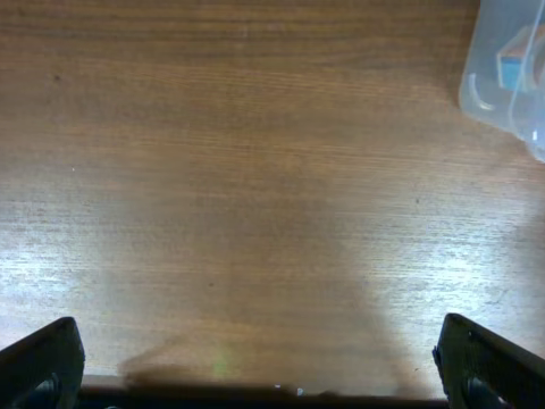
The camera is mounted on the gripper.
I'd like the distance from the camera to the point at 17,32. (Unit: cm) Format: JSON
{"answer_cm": 24.1}

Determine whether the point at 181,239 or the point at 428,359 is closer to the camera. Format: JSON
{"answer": "point at 181,239"}

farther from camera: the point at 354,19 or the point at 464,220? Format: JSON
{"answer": "point at 464,220"}

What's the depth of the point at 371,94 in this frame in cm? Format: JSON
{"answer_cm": 26.3}

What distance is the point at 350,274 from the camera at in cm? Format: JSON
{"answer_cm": 31.7}

